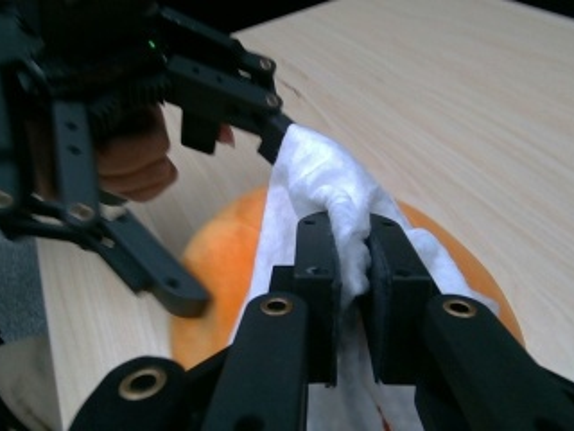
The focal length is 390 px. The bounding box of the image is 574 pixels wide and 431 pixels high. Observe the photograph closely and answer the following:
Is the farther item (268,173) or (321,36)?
(321,36)

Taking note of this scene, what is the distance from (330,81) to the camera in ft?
1.342

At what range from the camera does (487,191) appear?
27.5 cm

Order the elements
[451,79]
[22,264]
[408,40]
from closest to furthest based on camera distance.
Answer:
1. [451,79]
2. [408,40]
3. [22,264]

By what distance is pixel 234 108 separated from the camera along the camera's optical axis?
176 millimetres

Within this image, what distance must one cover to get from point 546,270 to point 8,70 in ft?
0.926

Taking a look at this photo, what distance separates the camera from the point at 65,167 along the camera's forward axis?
13.3 centimetres

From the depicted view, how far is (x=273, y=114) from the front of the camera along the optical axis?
0.172 meters

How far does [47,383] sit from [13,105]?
0.260 meters

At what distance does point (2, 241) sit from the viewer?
1.300m

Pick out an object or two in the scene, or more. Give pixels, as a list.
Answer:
- ball (212, 261)
- bunched white wipe (321, 180)

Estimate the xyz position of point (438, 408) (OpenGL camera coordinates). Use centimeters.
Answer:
(2.5, -3.2, -6.2)

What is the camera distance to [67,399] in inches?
8.47

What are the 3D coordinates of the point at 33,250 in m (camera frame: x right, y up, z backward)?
(-0.791, -0.109, -1.252)

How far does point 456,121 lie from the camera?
337mm

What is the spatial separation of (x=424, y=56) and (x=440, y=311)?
42.6cm

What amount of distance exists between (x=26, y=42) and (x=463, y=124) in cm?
31.1

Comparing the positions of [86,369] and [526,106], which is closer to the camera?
[86,369]
